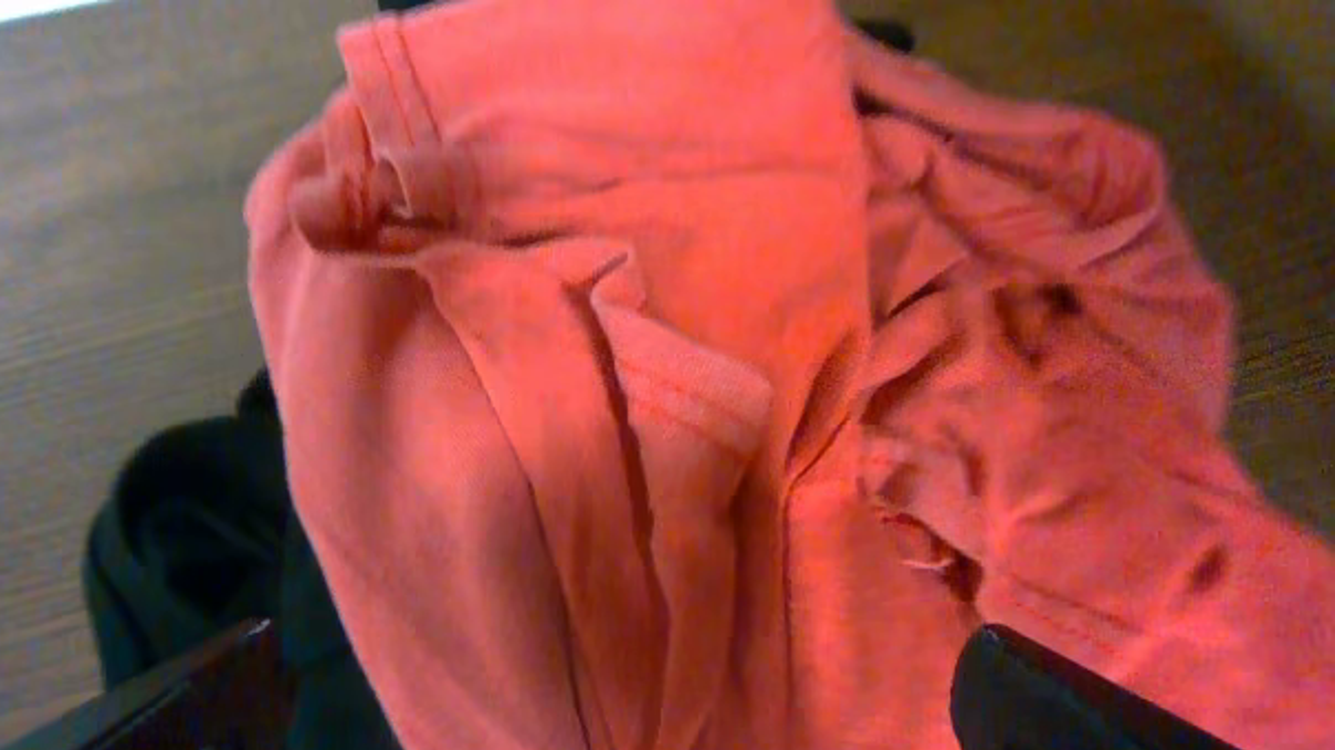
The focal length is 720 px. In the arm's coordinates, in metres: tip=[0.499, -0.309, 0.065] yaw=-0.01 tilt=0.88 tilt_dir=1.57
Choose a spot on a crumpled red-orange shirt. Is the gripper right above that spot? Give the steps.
Crumpled red-orange shirt: at (739, 377)
Spot straight below the gripper: (621, 679)
Error right in the image ≈ 0.021 m
Error up in the image ≈ 0.049 m
Image right, in the arm's axes = (cos(yaw), sin(yaw)) = (cos(-0.01), sin(-0.01)) = (1.000, -0.010)
Image up, in the arm's axes = (-sin(yaw), cos(yaw)) = (0.010, 1.000)
Move = error right × image right + error up × image up = 0.021 × (1.000, -0.010) + 0.049 × (0.010, 1.000) = (0.021, 0.049) m
New position = tip + move = (0.499, -0.309) + (0.021, 0.049) = (0.520, -0.260) m
Length of the move = √(0.021² + 0.049²) = 0.053 m
Lined up (within 0.02 m)? 0.053 ≥ 0.02, so no
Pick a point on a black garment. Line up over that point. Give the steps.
Black garment: at (188, 556)
Spot straight below the gripper: (621, 679)
Error right in the image ≈ -0.095 m
Error up in the image ≈ 0.025 m
Image right, in the arm's axes = (cos(yaw), sin(yaw)) = (cos(-0.01), sin(-0.01)) = (1.000, -0.010)
Image up, in the arm's axes = (-sin(yaw), cos(yaw)) = (0.010, 1.000)
Move = error right × image right + error up × image up = -0.095 × (1.000, -0.010) + 0.025 × (0.010, 1.000) = (-0.095, 0.026) m
New position = tip + move = (0.499, -0.309) + (-0.095, 0.026) = (0.404, -0.283) m
Length of the move = √((-0.095)² + 0.026²) = 0.098 m
Lined up before moving (within 0.02 m)? 0.098 ≥ 0.02, so no
